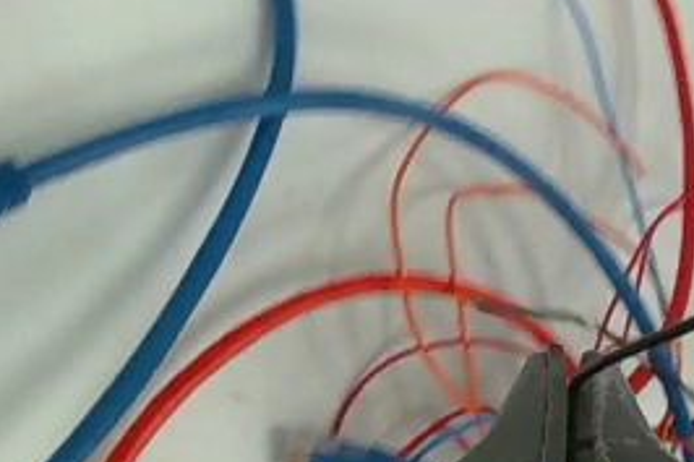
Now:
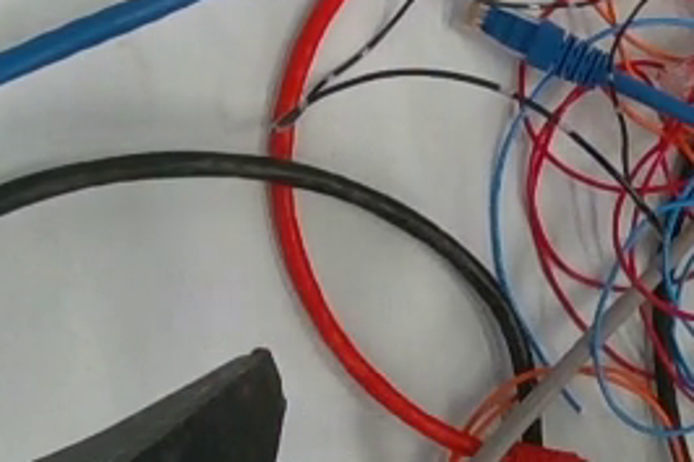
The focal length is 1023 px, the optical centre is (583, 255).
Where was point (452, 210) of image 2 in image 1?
out of view
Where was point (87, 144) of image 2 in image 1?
out of view
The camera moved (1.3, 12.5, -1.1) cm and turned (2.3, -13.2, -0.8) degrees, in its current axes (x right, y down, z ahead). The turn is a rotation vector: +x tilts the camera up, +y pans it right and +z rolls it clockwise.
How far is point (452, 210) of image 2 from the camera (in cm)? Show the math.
Same point in image 1: out of view, so can't triangulate
Depth by eye ~ 29.1 cm
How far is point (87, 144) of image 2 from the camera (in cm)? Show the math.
Same point in image 1: out of view, so can't triangulate
Depth by eye ~ 23.1 cm
